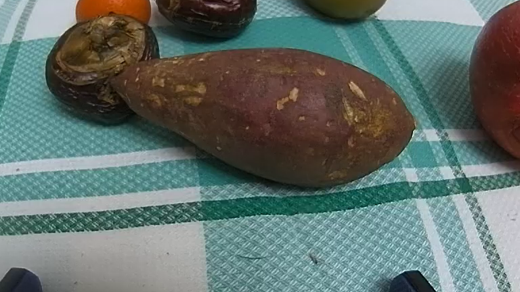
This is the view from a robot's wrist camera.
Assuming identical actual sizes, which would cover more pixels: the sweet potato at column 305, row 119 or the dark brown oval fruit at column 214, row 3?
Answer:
The sweet potato
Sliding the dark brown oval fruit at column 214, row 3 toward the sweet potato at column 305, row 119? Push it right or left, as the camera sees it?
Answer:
Right
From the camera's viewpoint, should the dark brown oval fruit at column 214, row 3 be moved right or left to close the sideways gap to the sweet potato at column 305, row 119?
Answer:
Right
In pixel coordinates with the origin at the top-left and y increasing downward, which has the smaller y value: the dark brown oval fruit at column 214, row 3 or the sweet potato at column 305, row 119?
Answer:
The dark brown oval fruit
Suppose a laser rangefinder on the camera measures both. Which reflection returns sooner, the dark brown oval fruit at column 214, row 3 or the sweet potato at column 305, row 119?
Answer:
The sweet potato
